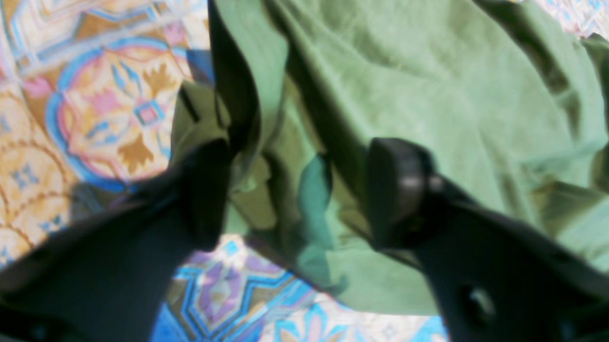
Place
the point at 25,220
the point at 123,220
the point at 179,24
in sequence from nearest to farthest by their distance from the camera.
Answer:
the point at 123,220, the point at 25,220, the point at 179,24

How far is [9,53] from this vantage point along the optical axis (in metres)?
0.131

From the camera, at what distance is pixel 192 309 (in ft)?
0.487

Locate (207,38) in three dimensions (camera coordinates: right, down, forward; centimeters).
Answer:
(-6.0, -8.1, 16.4)

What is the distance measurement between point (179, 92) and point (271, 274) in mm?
122

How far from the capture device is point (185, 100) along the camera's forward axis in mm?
151

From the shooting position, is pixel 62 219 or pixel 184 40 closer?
pixel 62 219

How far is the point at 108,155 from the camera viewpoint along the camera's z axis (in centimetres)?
14.1

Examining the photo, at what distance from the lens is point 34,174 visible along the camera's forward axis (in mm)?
130

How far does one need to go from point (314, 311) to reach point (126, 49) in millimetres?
193

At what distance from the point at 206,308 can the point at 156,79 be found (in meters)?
0.134

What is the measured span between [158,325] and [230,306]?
37mm

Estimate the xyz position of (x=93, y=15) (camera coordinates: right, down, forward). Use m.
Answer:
(-0.116, -0.085, 0.145)

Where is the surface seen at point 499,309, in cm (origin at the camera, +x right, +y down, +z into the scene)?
(4.5, 3.2, 6.0)

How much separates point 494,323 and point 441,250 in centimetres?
2.1

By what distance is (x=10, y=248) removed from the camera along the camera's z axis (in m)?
0.124

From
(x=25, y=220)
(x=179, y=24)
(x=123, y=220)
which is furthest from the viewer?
(x=179, y=24)

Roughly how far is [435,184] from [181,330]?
0.497 feet

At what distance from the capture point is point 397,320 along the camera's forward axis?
0.194 m

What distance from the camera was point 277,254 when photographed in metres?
0.167

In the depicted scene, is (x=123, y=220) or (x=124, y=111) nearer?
(x=123, y=220)

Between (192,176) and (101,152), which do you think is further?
(101,152)

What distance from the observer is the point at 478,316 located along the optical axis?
2.64 inches
